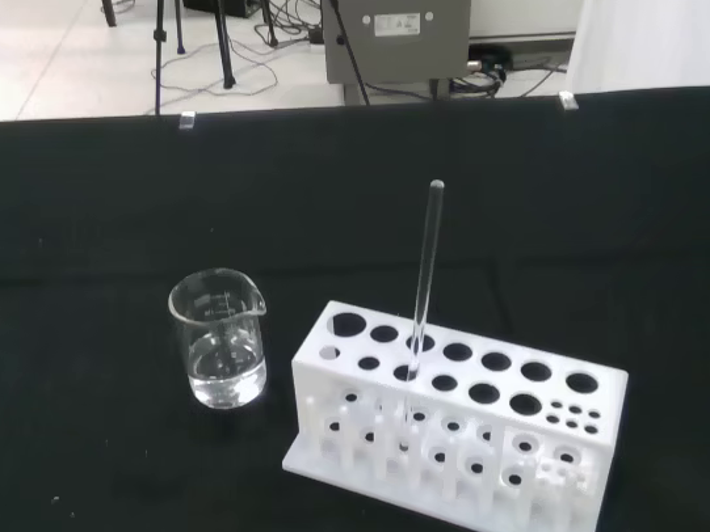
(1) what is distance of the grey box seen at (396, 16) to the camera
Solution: 2470 millimetres
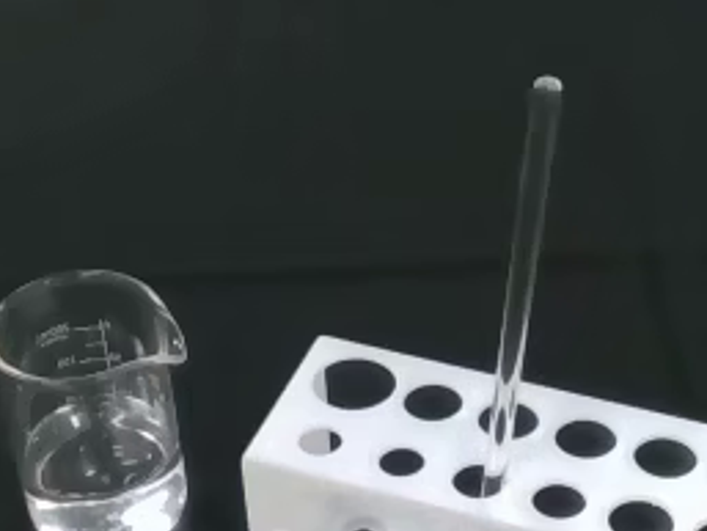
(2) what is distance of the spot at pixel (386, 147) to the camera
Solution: 893 millimetres
